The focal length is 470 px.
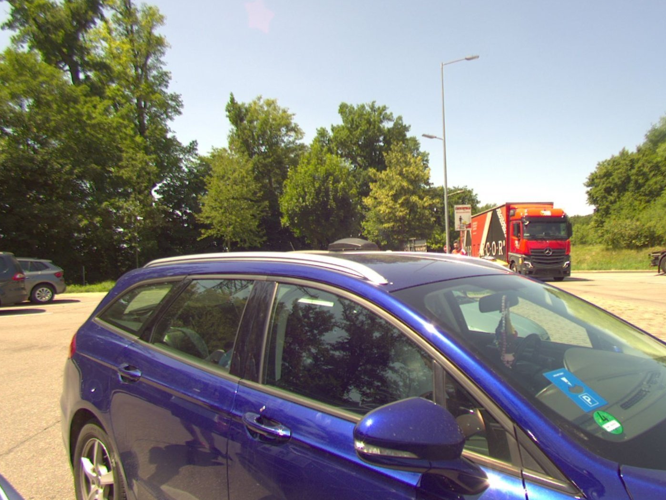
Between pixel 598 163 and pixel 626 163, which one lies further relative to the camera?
pixel 598 163

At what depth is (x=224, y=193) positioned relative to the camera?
3129 cm

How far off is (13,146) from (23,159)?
122 cm

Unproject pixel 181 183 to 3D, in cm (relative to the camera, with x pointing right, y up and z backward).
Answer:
(-1207, 519, -3949)

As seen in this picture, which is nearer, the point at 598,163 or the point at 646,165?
the point at 646,165

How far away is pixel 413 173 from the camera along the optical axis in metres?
24.2

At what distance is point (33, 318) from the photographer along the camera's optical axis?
13.1 m

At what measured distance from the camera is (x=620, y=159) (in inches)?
1799

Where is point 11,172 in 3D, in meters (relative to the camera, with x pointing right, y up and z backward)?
(-17.92, 4.22, -28.38)

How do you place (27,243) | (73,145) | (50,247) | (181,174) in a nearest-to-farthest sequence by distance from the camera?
(27,243) → (73,145) → (50,247) → (181,174)

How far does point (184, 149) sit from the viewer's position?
44.7 m

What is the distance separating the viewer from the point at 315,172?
114 ft

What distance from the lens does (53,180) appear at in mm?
26718

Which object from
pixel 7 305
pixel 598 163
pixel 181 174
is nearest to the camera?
pixel 7 305

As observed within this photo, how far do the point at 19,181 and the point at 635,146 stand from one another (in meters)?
52.3

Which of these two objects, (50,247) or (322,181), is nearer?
(50,247)

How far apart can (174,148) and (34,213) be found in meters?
20.5

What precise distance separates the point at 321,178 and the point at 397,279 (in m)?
32.9

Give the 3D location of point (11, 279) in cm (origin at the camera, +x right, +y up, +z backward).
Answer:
(-881, -80, -1395)

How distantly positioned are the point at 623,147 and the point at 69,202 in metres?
47.9

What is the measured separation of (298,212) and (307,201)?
37.7 inches

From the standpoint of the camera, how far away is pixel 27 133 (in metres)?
27.3

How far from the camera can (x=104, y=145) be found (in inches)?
1168
